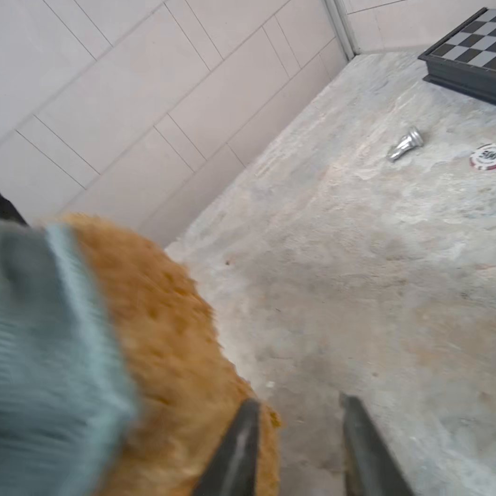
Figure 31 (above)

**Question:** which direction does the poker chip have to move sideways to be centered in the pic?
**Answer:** Left.

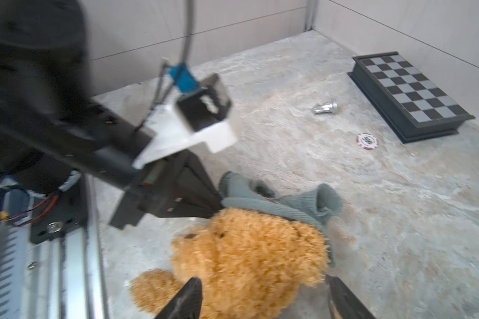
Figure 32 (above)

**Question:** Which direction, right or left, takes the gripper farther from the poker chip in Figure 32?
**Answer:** Left.

